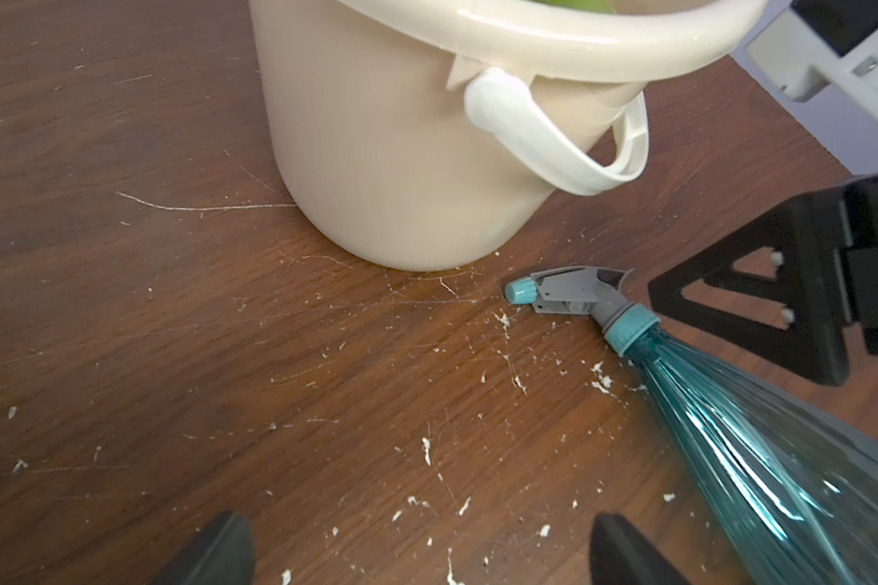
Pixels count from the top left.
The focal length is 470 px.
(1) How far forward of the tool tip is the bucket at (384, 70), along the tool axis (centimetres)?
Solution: 9.3 centimetres.
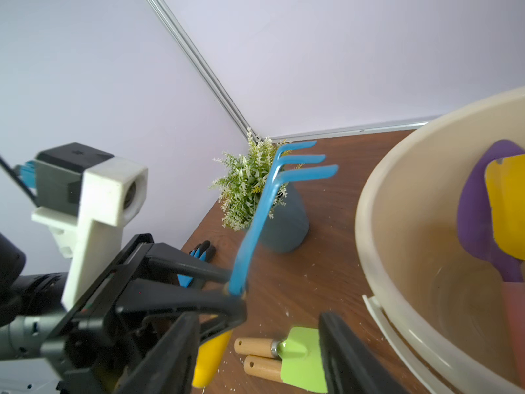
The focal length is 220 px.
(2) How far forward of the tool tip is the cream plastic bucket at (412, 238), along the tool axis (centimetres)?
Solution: 12.4 centimetres.
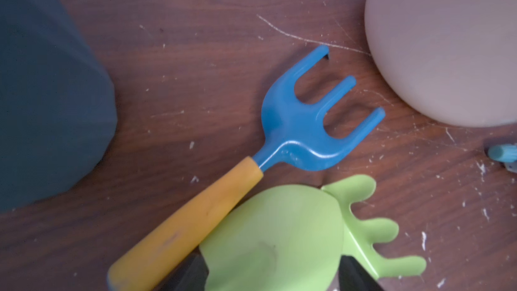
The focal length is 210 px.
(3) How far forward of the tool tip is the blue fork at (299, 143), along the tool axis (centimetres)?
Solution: 6.8 centimetres.
